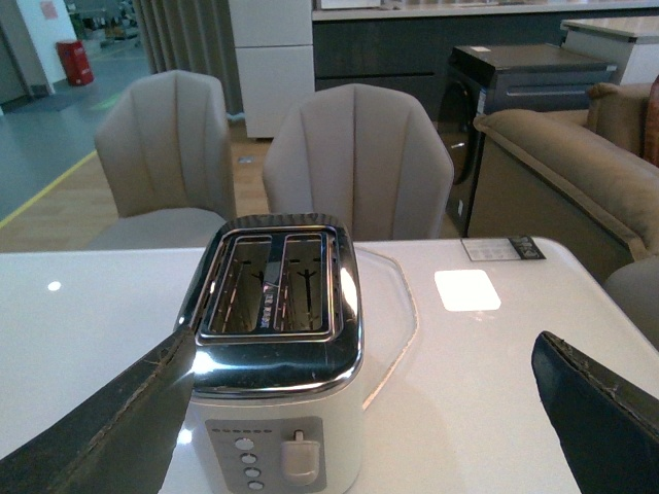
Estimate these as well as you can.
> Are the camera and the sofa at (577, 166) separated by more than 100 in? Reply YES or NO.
NO
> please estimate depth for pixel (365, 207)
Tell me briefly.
Somewhere near 45.9 in.
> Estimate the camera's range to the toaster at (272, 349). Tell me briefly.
Maybe 11.7 in.
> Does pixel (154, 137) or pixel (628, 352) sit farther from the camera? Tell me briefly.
Pixel (154, 137) is farther.
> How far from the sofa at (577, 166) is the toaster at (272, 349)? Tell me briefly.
approx 47.5 in
